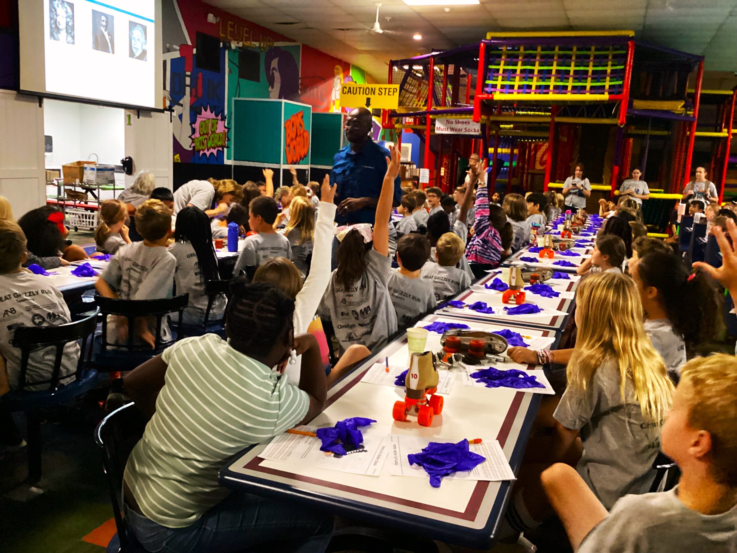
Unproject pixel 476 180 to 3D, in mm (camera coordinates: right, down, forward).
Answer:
(958, -853, 5242)

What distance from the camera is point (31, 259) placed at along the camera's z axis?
4.06m

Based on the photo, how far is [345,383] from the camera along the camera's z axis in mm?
2268

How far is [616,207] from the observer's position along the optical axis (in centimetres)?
852

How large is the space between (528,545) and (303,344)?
1.26m

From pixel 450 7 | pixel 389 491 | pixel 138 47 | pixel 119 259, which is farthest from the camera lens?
pixel 450 7

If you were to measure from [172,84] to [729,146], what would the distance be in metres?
14.3

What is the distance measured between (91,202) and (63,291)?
9.48 m

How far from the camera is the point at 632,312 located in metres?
2.12

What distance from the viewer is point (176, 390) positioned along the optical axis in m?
1.70

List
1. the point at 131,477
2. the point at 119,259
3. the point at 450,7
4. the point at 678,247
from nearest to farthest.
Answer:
the point at 131,477
the point at 119,259
the point at 678,247
the point at 450,7

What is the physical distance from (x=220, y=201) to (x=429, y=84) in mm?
7118

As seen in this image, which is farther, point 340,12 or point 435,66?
point 435,66

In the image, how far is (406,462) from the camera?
5.41 feet

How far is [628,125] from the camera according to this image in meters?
14.0

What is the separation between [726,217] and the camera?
2965mm

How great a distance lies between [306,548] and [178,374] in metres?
0.63

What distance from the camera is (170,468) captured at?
1.69 m

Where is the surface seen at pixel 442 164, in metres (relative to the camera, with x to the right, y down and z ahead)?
(2.05, -3.10, 16.42)

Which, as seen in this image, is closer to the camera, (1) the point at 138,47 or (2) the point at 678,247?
(2) the point at 678,247

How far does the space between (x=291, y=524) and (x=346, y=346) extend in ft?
5.23

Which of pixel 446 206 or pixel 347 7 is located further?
pixel 347 7

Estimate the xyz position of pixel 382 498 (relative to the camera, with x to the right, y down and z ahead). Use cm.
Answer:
(3, 55, 146)
